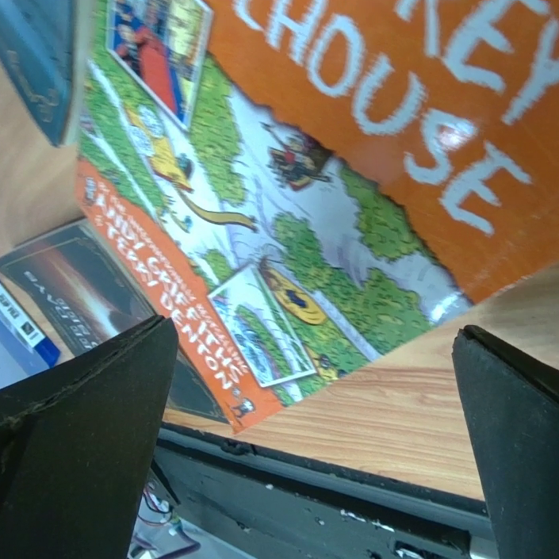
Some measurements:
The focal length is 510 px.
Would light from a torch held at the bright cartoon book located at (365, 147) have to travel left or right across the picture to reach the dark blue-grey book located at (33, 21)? Left.
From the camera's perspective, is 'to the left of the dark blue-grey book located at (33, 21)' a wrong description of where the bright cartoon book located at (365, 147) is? Yes.
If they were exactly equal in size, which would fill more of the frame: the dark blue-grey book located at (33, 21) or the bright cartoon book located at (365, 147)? The bright cartoon book.
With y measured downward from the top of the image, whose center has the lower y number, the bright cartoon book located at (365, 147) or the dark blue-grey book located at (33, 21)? The dark blue-grey book.
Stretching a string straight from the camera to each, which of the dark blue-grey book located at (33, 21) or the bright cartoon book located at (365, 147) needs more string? The dark blue-grey book.
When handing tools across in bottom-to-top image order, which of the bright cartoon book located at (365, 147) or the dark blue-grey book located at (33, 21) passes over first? The bright cartoon book.
